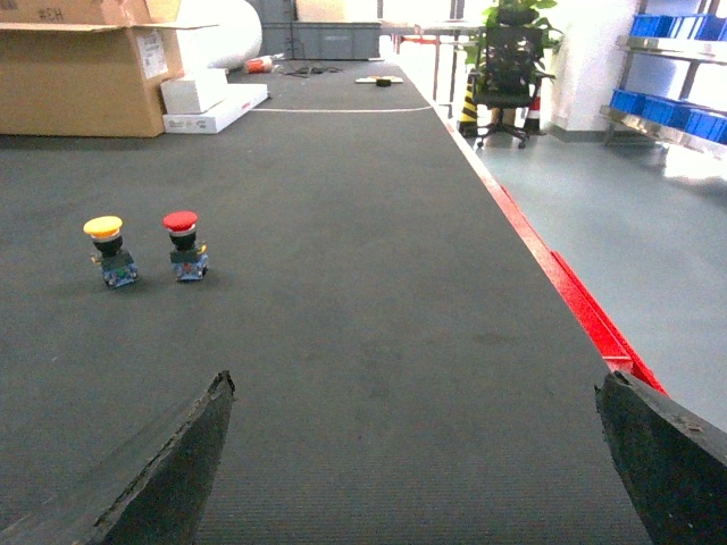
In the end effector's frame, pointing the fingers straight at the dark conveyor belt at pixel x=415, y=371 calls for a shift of 2.8 centimetres to the right and 21.4 centimetres down.
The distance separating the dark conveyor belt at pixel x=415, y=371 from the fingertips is 32.9 centimetres.
